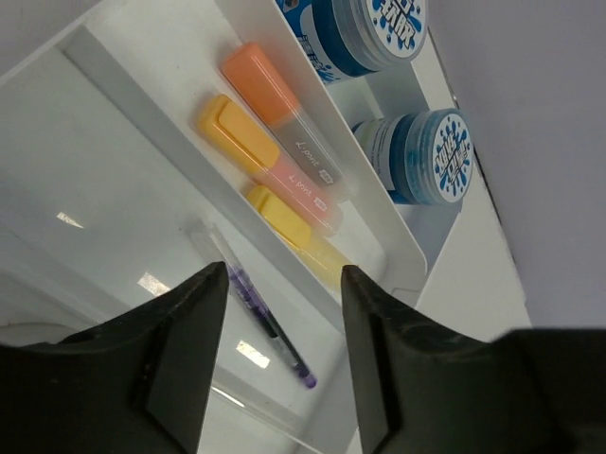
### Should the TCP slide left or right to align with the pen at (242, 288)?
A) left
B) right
A

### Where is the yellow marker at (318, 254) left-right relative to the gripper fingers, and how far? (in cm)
2.0 cm right.

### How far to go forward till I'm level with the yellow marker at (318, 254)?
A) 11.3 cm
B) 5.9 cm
B

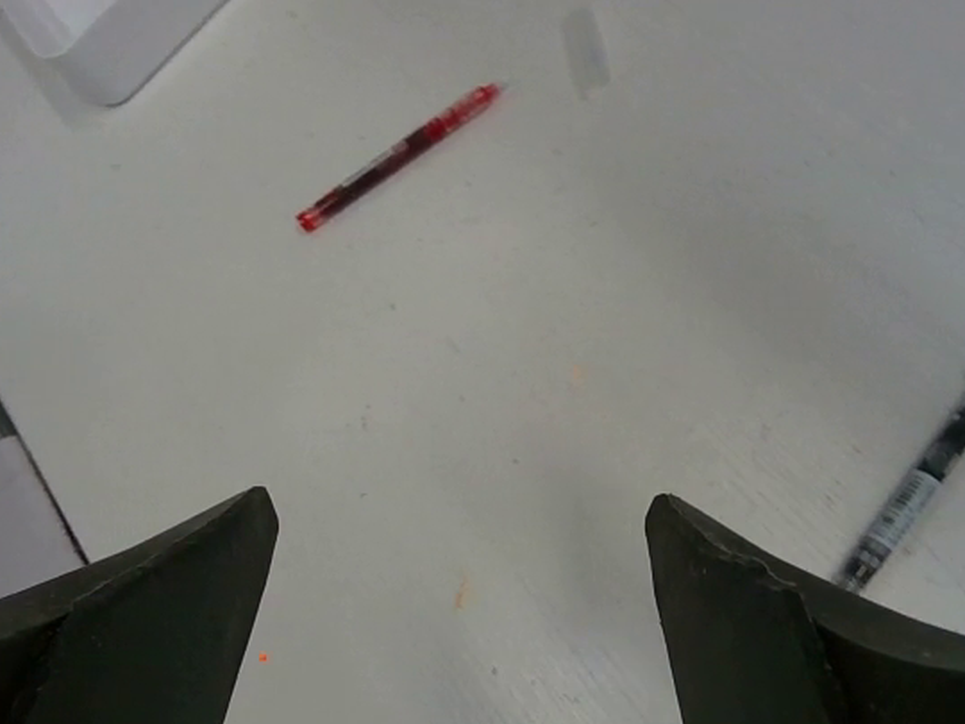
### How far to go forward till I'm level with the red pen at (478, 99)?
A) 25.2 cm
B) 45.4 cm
A

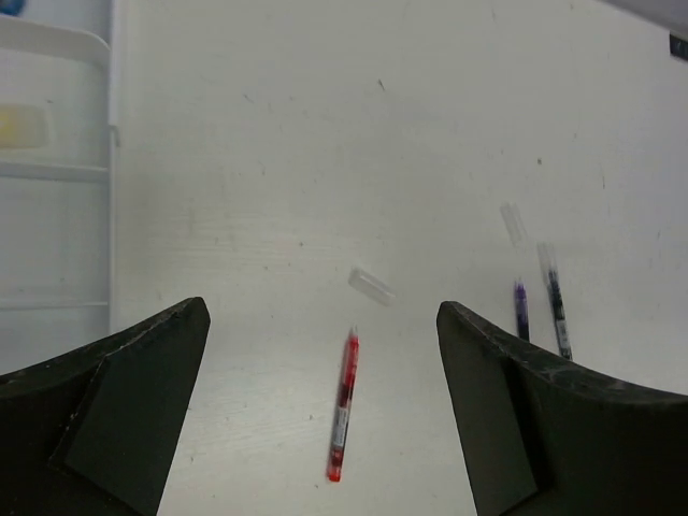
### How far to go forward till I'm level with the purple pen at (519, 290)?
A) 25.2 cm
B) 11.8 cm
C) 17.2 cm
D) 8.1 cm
C

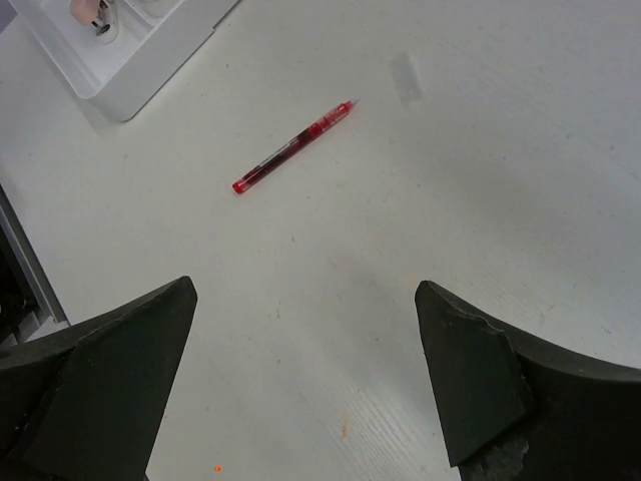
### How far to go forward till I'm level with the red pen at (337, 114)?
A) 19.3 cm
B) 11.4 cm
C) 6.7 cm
A

